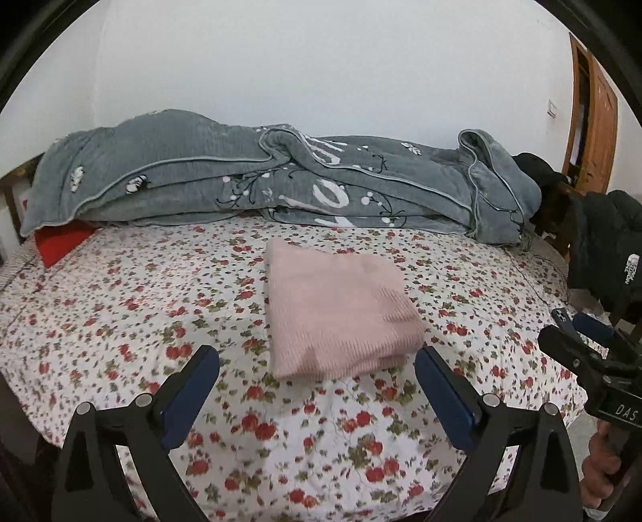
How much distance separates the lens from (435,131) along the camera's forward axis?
78.8 cm

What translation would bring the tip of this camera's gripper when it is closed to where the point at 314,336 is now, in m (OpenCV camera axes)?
(-0.003, 0.032, 0.151)

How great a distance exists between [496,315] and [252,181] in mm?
623

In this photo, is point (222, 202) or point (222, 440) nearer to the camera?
point (222, 440)

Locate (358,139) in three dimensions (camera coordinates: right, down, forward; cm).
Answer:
(14.7, -49.5, 76.8)

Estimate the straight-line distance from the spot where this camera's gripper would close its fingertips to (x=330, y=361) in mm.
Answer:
148

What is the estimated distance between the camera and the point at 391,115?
0.756 metres

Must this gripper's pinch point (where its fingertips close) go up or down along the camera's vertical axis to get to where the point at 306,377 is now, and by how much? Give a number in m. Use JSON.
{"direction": "down", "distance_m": 0.085}

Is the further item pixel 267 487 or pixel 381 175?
pixel 381 175

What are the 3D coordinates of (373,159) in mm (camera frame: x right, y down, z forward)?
(167, -353, 656)

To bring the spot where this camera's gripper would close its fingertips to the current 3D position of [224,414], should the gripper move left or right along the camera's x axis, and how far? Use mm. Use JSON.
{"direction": "left", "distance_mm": 109}

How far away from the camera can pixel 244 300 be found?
0.396m

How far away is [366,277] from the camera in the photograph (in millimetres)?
386

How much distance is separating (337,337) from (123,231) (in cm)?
69.9

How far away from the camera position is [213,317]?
35.4 cm

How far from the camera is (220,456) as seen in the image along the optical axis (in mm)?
217

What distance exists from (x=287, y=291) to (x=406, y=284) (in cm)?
24.4

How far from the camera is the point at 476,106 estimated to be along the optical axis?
0.700 metres

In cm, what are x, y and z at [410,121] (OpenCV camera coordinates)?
(36.3, -61.4, 76.6)

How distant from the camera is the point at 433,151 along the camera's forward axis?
2.628 feet

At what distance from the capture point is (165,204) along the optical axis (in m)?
0.531

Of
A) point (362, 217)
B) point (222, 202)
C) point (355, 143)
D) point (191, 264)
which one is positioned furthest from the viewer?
point (355, 143)

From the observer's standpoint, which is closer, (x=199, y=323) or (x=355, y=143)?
(x=199, y=323)

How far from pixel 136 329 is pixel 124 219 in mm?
446

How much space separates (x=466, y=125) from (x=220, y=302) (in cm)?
112.6

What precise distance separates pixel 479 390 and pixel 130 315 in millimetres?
560

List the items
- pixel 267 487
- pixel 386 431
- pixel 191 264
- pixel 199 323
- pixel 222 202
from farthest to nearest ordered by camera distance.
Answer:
pixel 222 202
pixel 191 264
pixel 199 323
pixel 386 431
pixel 267 487
